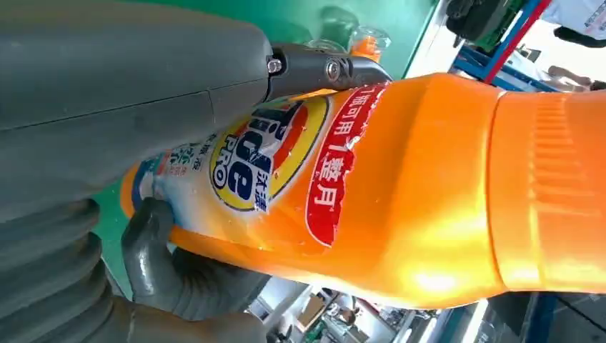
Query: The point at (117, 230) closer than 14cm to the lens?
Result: No
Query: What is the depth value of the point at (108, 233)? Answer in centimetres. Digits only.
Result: 33.6
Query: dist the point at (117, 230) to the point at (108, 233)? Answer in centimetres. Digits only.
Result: 0.9
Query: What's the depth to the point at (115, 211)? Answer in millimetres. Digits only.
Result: 325
